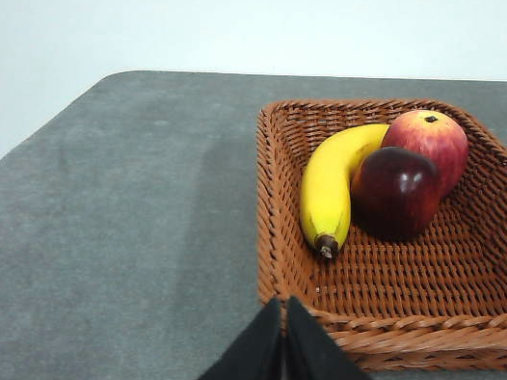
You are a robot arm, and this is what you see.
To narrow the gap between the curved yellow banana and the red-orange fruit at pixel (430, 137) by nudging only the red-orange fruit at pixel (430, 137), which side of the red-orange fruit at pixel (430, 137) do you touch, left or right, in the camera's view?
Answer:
Right.
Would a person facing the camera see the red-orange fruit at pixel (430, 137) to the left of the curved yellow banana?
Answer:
Yes.
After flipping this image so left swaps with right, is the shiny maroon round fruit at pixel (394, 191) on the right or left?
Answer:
Left.
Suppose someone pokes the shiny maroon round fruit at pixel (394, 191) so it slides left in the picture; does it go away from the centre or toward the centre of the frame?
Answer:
Toward the centre.
